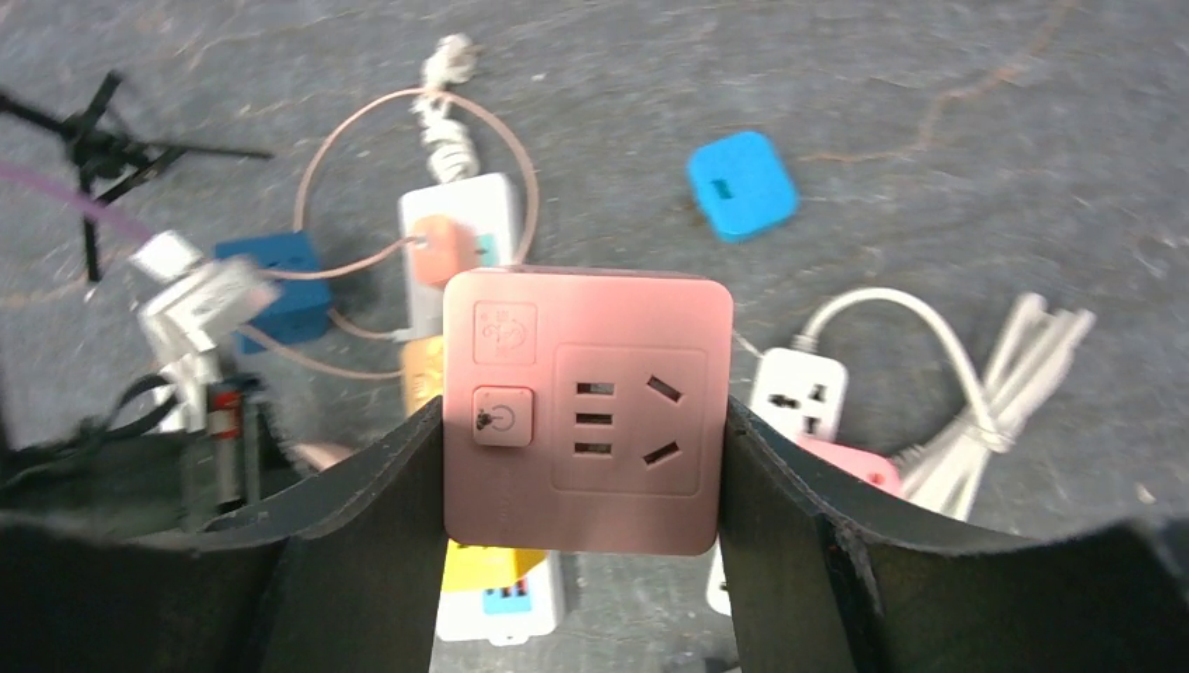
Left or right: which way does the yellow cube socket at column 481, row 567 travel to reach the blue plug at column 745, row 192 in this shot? right
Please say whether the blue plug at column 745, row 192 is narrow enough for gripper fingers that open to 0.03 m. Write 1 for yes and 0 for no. 0
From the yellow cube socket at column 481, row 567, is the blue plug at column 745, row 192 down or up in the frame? up
